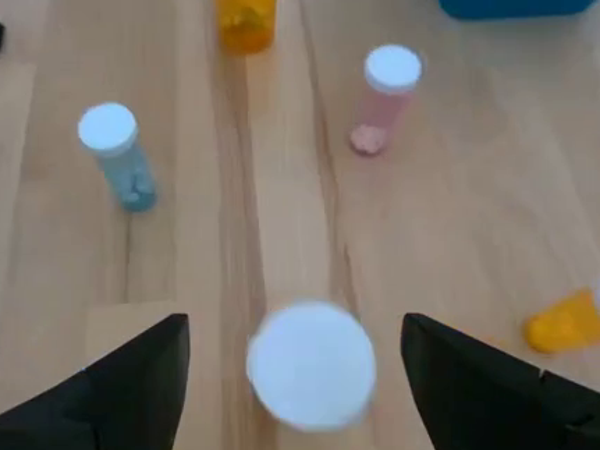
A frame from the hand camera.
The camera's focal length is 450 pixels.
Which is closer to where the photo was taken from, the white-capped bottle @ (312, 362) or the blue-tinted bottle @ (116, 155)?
white-capped bottle
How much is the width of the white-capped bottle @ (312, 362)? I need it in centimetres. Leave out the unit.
4.5
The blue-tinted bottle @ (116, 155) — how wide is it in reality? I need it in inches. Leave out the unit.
0.9
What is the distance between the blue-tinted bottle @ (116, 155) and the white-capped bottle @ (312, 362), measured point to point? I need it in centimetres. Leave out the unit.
12.8
